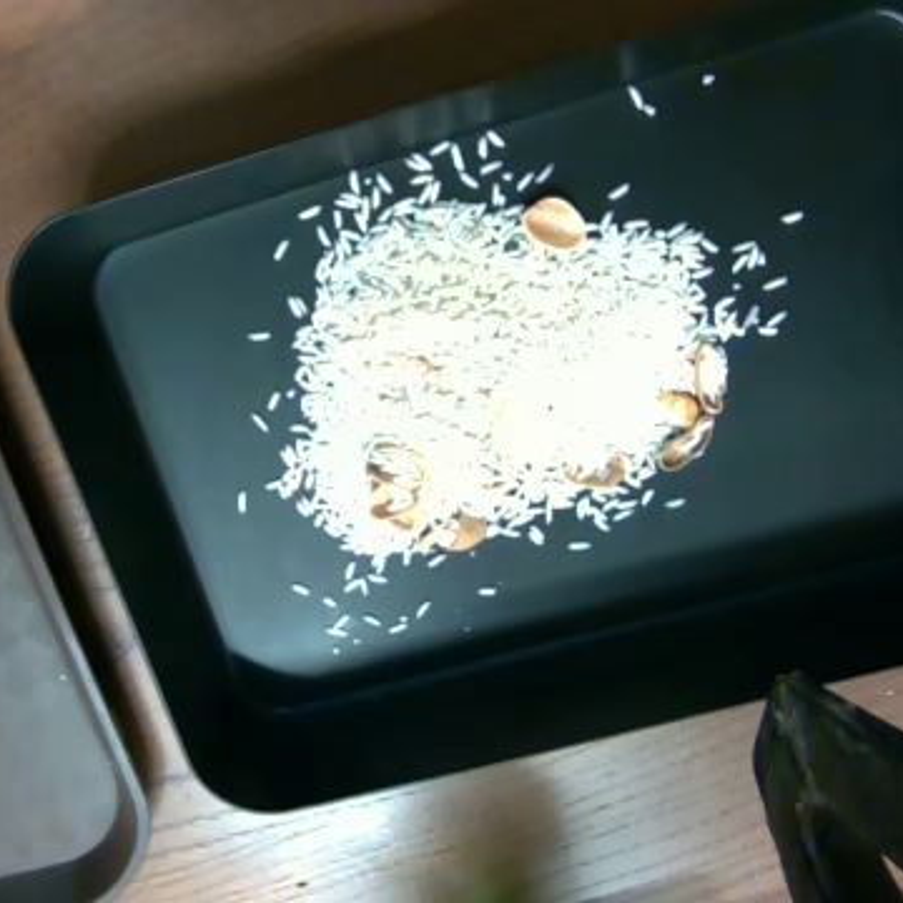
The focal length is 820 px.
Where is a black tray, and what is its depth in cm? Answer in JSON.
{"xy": [891, 538], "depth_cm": 26.1}
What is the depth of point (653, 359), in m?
0.246
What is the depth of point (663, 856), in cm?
29.7
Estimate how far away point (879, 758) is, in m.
0.075
